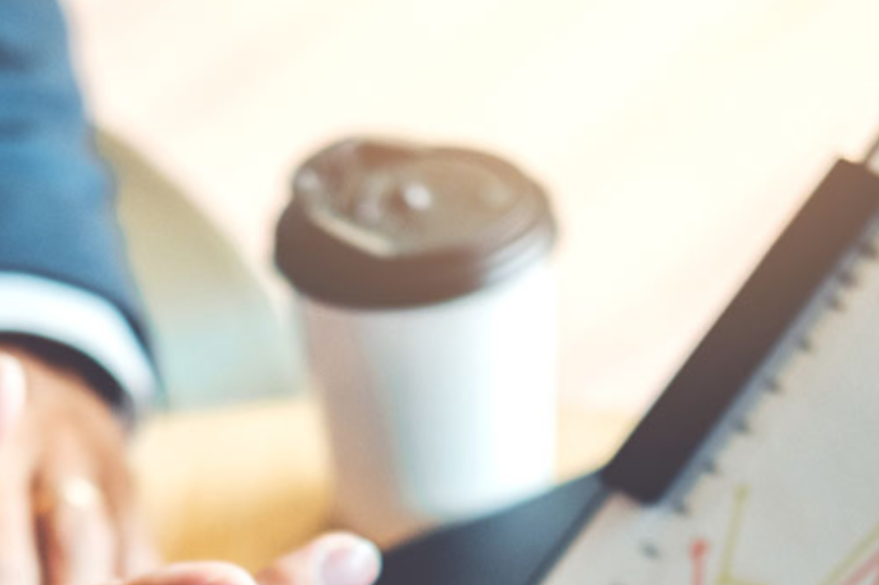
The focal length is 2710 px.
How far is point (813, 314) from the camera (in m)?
0.700
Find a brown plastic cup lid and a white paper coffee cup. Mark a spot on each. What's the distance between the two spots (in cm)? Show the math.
Brown plastic cup lid: at (409, 224), depth ≈ 75.7 cm
White paper coffee cup: at (425, 328), depth ≈ 75.8 cm
Gap in the image plane ≈ 3.0 cm
Depth gap = 75.8 − 75.7 = 0.1 cm
Distance = √(gap in the image plane² + depth gap²) = √(3.0² + 0.1²) = 3.0 cm
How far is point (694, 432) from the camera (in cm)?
70.3
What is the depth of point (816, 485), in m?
0.686
